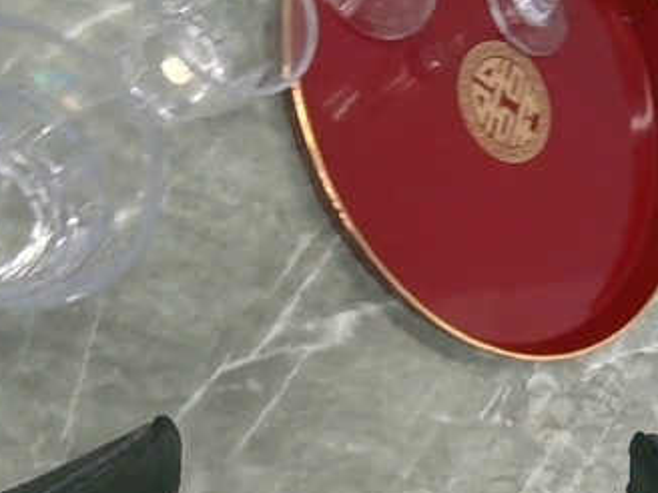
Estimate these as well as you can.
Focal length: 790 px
From the camera's view, does the gripper sit left or right of the gold emblem?
A. right
B. left
Answer: B
Right or left — which way should the gripper go to line up with the tray at (508, 187)?
A. right
B. left
Answer: A
Toward the gold emblem, does the tray at (508, 187) need to move up or down in the image?
A. down
B. up
Answer: B
